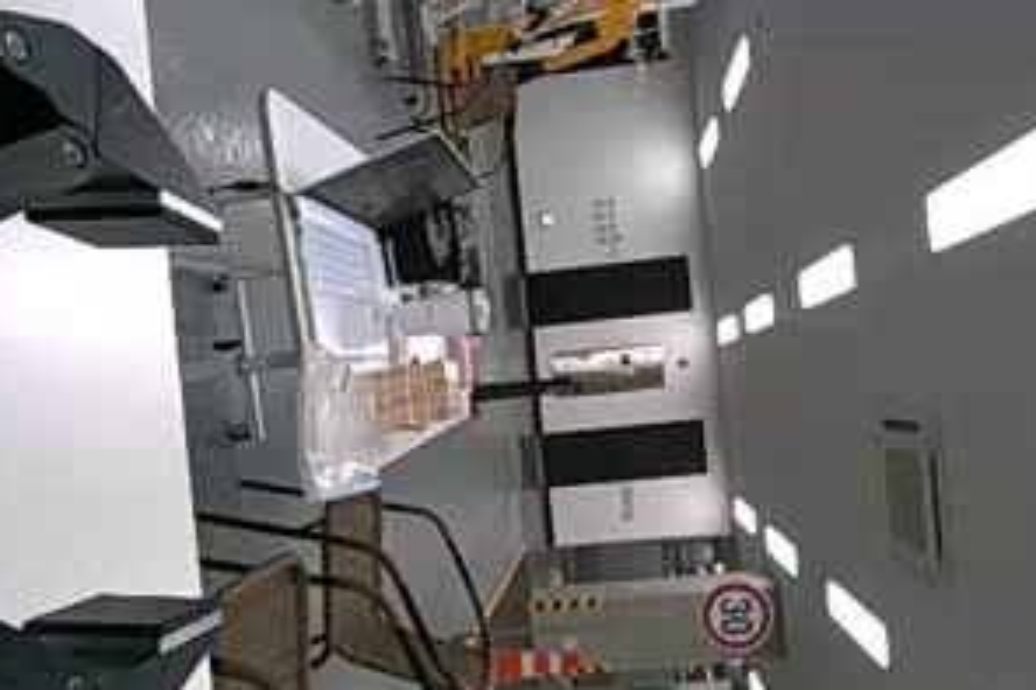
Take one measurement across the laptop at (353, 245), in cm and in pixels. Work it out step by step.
Real span ≈ 32.8 cm
Endpoints: (301, 340), (411, 141)
Span in pixels = sqrt((411 - 301)^2 + (340 - 141)^2) = 227 px
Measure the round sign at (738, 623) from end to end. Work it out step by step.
Real span ≈ 44.5 cm
Endpoints: (738, 583), (738, 653)
Span in pixels = 653 - 583 = 70 px
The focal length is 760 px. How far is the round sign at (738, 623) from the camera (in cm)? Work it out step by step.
Distance = focal length * real span / span in pixels = 760 * 44.5 / 70 = 483.1 cm
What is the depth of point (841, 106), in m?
4.717
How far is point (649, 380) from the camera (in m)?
9.384
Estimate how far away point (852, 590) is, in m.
5.379
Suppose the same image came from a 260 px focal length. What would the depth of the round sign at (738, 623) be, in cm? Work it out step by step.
Distance = focal length * real span / span in pixels = 260 * 44.5 / 70 = 165.3 cm
